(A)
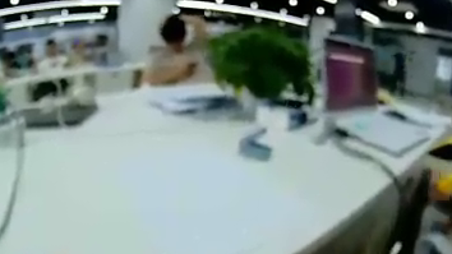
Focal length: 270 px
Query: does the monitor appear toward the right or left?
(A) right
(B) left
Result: A
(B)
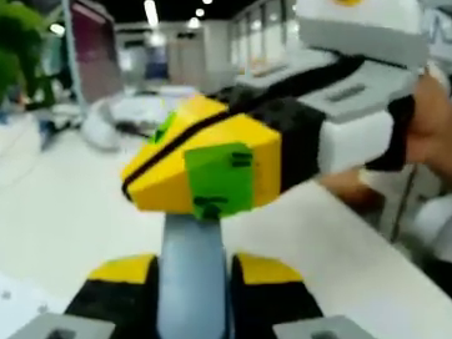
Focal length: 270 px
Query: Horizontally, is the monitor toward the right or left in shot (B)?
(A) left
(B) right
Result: A
